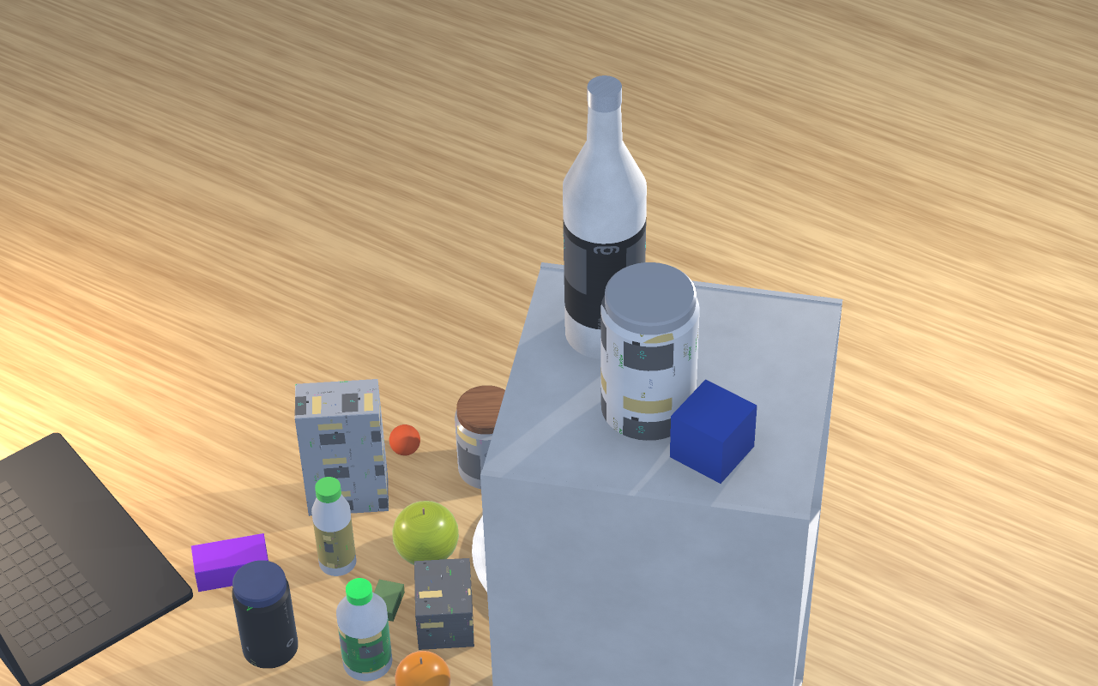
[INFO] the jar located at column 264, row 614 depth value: 2.60 m
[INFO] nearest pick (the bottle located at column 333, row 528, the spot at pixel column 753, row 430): the spot at pixel column 753, row 430
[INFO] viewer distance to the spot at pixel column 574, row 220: 2.05 m
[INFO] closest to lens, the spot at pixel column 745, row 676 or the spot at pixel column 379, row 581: the spot at pixel column 745, row 676
